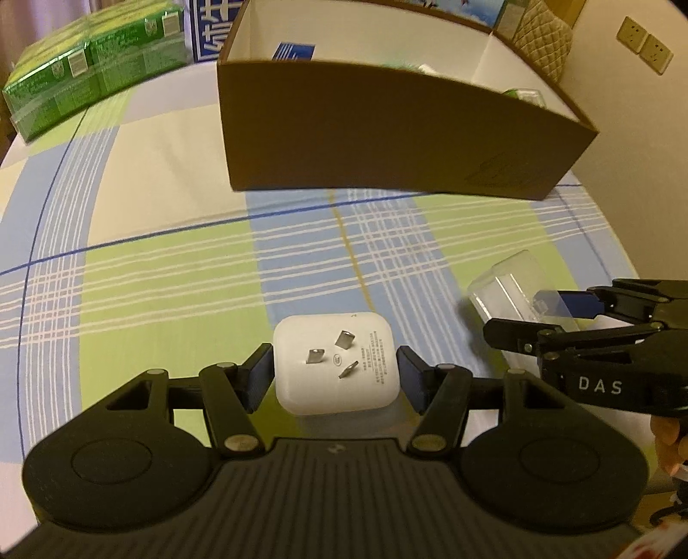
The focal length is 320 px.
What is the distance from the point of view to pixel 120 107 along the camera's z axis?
0.294 meters

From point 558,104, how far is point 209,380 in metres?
0.399

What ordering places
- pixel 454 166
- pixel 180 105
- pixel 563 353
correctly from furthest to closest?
pixel 180 105, pixel 454 166, pixel 563 353

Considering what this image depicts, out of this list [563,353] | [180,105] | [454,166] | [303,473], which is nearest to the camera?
[303,473]

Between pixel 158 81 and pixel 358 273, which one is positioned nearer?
pixel 358 273

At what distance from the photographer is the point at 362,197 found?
0.271 m

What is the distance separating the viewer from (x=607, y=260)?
0.291 meters

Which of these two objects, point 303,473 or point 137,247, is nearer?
point 303,473

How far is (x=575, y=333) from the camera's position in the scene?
11.9 cm

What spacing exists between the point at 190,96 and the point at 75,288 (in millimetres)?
258

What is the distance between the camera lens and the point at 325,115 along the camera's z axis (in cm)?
19.8

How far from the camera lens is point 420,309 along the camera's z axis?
0.742 ft

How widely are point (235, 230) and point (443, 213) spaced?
18.1cm

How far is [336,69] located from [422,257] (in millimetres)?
154

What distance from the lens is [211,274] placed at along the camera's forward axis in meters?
0.217

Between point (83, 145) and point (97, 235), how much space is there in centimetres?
15.0

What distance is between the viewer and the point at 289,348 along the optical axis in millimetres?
139

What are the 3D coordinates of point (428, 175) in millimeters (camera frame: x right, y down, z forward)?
(81, -86, 266)

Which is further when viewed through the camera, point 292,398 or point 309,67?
point 309,67

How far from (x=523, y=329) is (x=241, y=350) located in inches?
6.67

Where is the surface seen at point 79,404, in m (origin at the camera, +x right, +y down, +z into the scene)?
(-0.175, 0.090, 0.152)

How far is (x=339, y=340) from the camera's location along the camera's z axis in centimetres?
14.3

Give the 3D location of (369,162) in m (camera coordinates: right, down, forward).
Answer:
(0.026, -0.089, 0.246)
